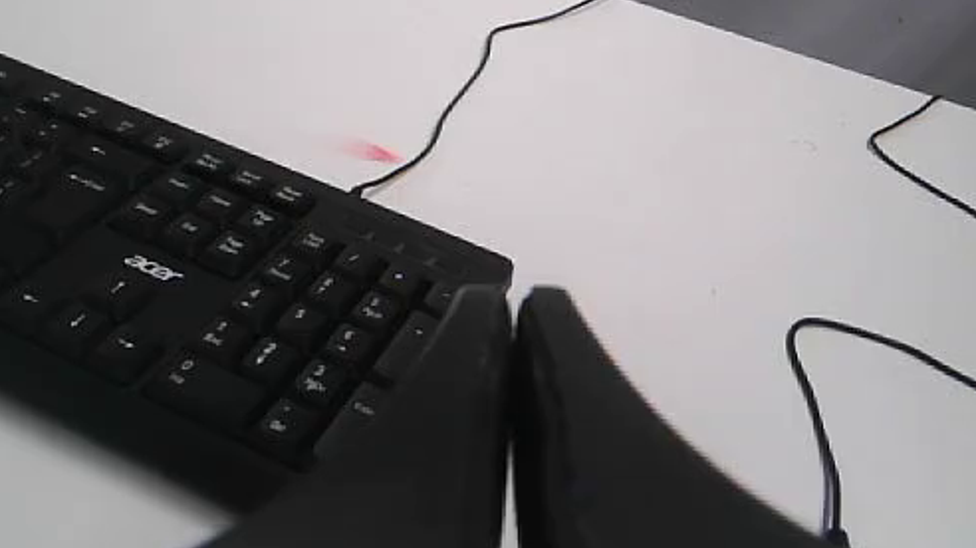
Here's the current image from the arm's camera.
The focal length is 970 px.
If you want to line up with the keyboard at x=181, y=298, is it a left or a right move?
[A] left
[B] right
[A]
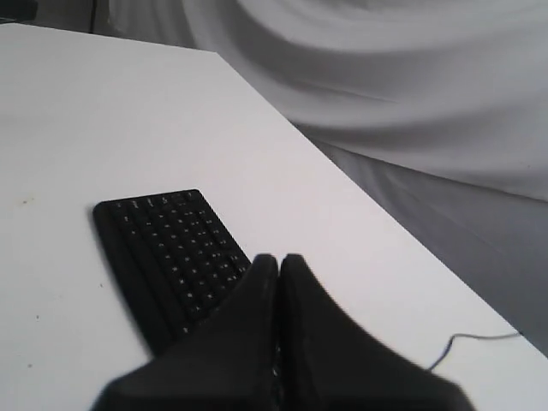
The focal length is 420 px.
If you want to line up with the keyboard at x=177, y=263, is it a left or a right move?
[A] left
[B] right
[A]
